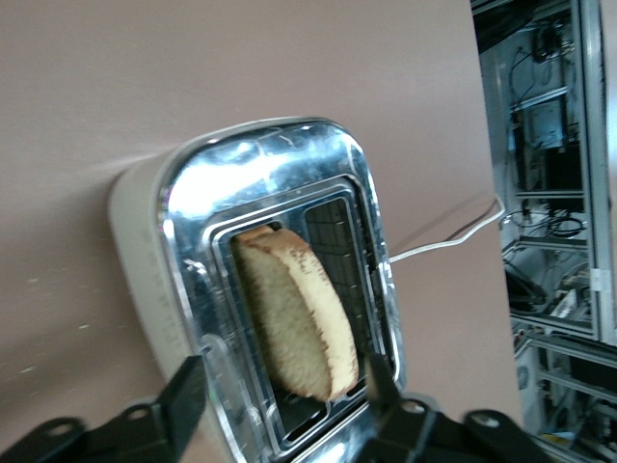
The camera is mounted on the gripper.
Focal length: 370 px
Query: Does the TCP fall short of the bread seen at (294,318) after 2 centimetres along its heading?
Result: yes
